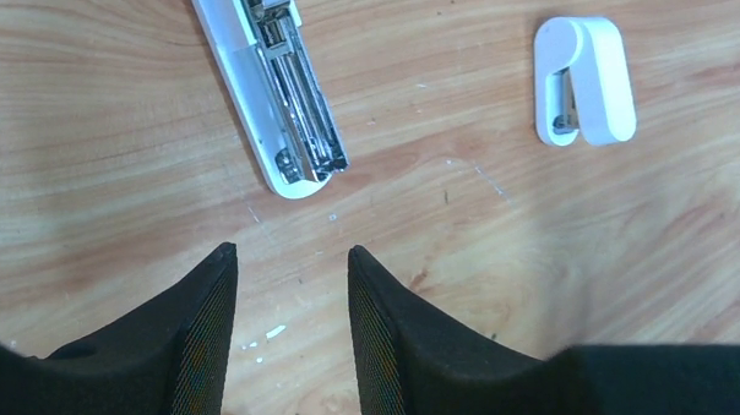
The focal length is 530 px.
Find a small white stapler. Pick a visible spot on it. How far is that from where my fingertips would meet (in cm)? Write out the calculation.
Where the fingertips would meet: pixel (289, 255), depth ≈ 14.9 cm
Small white stapler: pixel (583, 94), depth ≈ 25.9 cm
Forward = object depth - fingertip depth = 25.9 - 14.9 = 11.0 cm
Right of the fingertips ≈ 14.4 cm
Down from the fingertips ≈ -6.5 cm
Distance = sqrt(forward^2 + right^2 + down^2) = sqrt(11.0^2 + 14.4^2 + (-6.5)^2) = 19.3 cm
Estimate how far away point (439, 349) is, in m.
0.077
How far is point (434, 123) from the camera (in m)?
0.251
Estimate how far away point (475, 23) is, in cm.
25.7
